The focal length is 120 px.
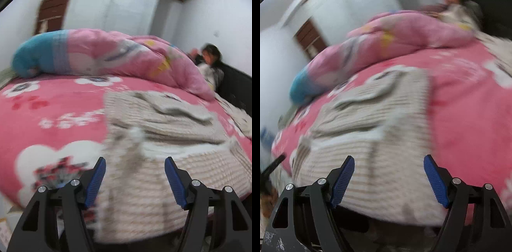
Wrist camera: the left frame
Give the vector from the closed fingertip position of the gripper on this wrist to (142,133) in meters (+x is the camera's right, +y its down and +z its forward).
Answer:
(0.026, -0.024, 0.124)

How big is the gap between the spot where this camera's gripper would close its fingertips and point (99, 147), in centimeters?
11.9

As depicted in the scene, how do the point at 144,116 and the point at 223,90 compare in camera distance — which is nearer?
the point at 144,116

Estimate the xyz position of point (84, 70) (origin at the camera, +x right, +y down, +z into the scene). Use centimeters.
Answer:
(-25.1, -32.8, 62.4)

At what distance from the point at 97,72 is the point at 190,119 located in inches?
23.65

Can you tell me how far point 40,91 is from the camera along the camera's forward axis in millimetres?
398

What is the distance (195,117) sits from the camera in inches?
12.98

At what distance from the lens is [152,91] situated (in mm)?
578

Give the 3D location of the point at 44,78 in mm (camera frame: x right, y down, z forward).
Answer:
(-496, -290, 552)

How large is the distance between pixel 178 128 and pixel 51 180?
0.972ft

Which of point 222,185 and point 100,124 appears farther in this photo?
point 100,124

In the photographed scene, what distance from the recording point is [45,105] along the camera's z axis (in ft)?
1.05

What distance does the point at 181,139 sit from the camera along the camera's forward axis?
0.859 ft

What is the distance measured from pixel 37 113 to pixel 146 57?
0.65 metres

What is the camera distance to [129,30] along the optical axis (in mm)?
1668

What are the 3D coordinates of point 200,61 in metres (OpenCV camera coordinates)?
(0.910, -0.830, 1.118)

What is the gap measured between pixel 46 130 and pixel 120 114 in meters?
0.18

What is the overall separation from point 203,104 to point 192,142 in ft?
1.62

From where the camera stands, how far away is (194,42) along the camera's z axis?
1374 mm

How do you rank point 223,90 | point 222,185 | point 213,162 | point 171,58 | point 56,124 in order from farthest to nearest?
point 223,90 > point 171,58 > point 56,124 > point 213,162 > point 222,185

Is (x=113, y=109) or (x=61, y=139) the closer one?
(x=61, y=139)

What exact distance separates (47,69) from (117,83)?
18.30 inches

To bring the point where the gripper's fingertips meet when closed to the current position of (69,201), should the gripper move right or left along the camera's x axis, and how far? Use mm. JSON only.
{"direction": "left", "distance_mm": 43}

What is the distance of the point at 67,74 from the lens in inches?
24.12

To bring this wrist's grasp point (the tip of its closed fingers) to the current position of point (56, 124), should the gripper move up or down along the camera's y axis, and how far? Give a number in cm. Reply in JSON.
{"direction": "up", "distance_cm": 4.6}

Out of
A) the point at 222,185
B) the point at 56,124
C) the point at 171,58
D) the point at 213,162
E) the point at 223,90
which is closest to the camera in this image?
the point at 222,185

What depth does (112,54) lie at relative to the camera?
2.007 feet
